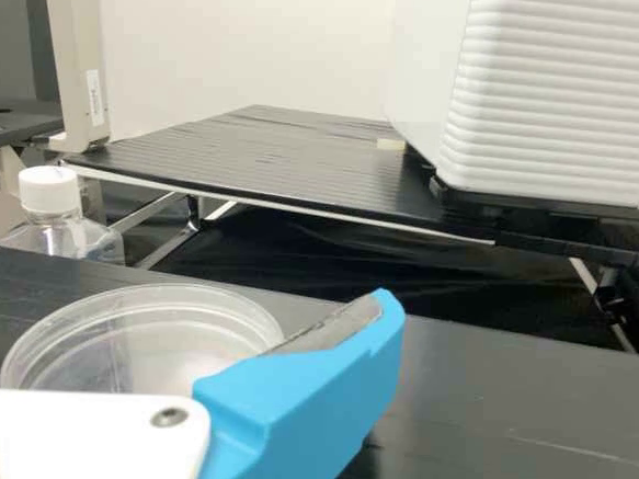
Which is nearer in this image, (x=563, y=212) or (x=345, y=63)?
(x=563, y=212)

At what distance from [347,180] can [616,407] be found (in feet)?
1.130

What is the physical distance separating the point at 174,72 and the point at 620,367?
44.81 inches

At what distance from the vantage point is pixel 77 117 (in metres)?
0.460

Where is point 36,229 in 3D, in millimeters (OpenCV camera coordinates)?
(-214, -7, 379)

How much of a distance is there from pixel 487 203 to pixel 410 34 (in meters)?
0.258

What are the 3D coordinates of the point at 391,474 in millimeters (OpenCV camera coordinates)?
(23, 75, 158)

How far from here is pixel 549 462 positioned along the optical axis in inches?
6.63

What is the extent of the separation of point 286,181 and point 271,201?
5.2 centimetres

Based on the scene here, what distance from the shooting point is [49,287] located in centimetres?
24.6

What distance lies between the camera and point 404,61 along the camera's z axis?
1.811ft

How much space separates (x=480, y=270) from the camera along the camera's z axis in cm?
71.6

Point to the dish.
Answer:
[150,337]

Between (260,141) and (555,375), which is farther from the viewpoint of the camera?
(260,141)

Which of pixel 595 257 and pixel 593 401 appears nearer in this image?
pixel 593 401

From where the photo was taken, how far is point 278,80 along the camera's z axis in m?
1.109

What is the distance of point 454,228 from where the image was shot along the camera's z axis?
414 mm

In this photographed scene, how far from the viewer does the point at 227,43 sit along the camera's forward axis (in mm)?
1106
